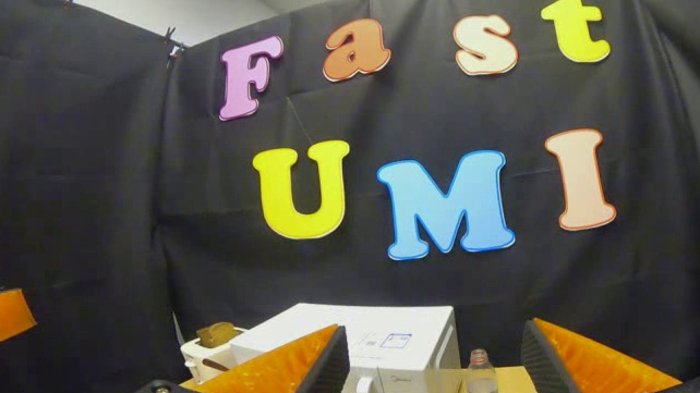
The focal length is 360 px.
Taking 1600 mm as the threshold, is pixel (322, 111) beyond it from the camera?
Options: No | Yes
No
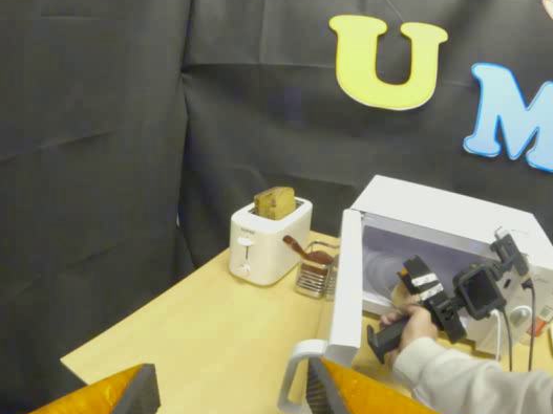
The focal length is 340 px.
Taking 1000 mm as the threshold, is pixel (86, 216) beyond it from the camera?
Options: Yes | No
No
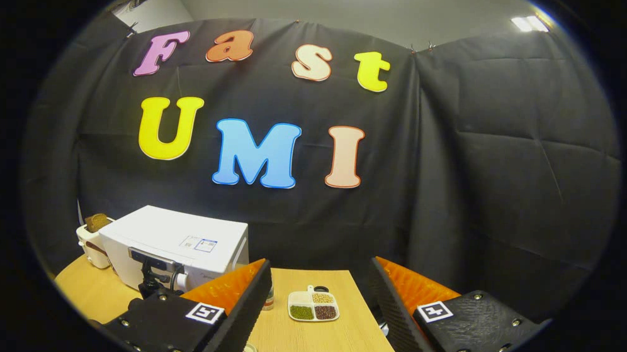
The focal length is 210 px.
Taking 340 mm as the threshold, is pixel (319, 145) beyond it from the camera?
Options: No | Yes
Yes
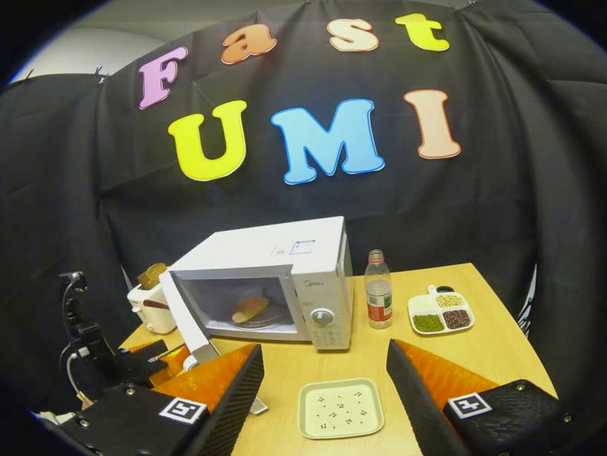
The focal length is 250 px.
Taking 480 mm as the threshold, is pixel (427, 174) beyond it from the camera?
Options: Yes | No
Yes
